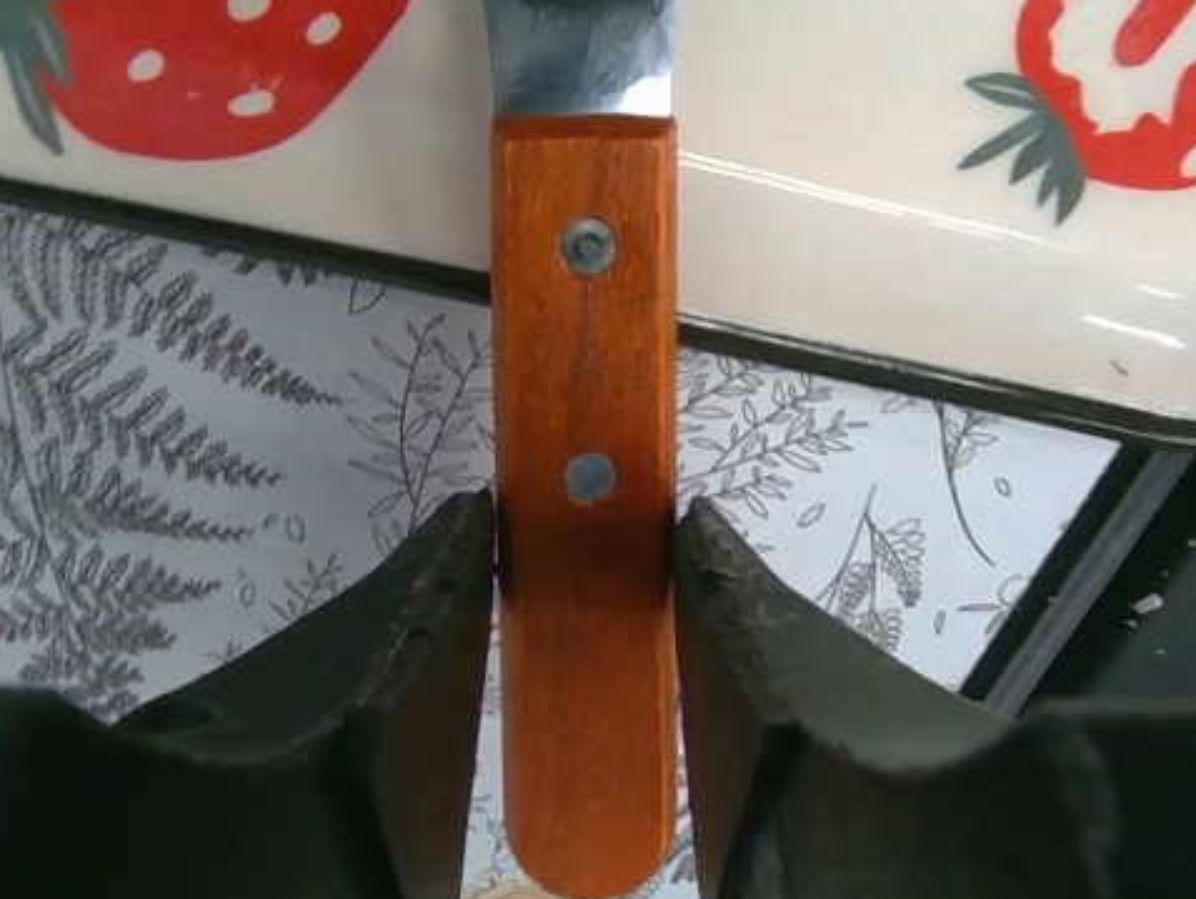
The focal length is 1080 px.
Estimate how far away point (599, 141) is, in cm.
12.9
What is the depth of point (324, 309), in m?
0.165
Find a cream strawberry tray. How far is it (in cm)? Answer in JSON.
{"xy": [1167, 48], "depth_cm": 15.0}
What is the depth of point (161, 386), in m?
0.169
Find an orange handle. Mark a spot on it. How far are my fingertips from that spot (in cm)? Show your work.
Where the fingertips would meet: at (577, 520), depth ≈ 14.9 cm
Orange handle: at (584, 171), depth ≈ 13.0 cm
Ahead = object depth − fingertip depth = 13.0 − 14.9 = -1.9 cm
Right of the fingertips ≈ 0.1 cm
Down from the fingertips ≈ -4.4 cm
Distance = √(ahead² + right² + down²) = √((-1.9)² + 0.1² + (-4.4)²) = 4.8 cm
